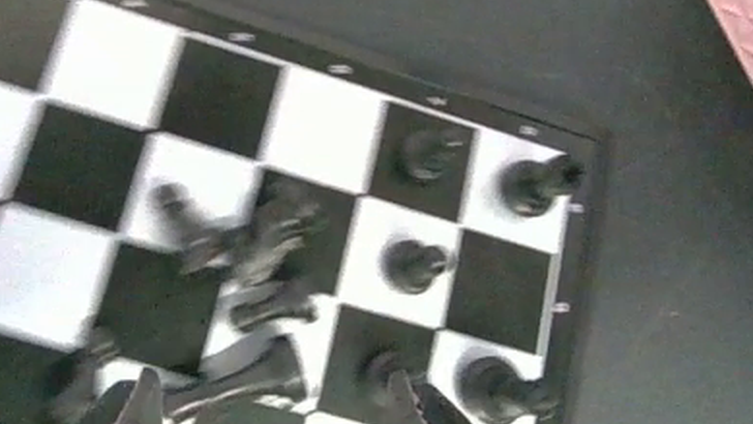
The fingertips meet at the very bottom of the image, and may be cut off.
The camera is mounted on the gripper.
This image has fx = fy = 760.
How far are the tips of the gripper jaws from the black pawn at (533, 184) in cm? Reply in plain English. Straight-line range from the fingertips to the black pawn at (533, 184): 15.0 cm.
Should the end effector go left or right so it's aligned with the board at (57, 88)? Answer in a sentence. Relative to the end effector, the board falls on the left.
Moving forward 8.3 cm along where it's aimed, does the hand stay short of the board? Write 1 for yes and 0 for no. 1
